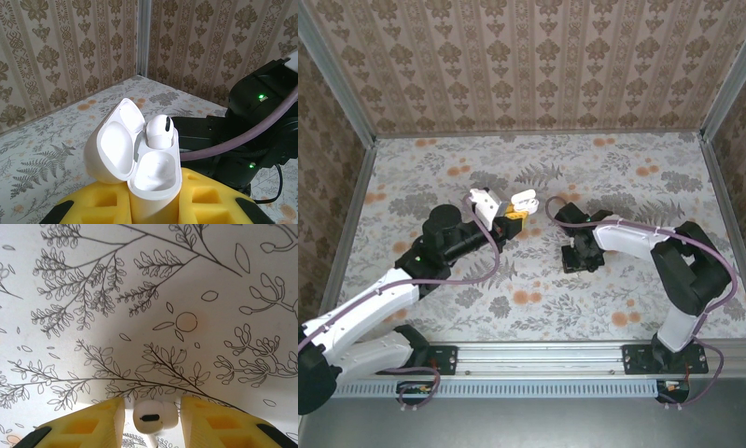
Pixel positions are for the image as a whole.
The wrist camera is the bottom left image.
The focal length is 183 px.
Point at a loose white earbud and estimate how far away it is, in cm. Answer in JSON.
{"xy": [155, 415], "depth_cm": 8.6}
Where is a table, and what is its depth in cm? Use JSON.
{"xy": [186, 280], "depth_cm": 7.1}
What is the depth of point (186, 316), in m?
0.08
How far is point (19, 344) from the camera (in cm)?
8.8
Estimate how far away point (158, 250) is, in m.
0.07
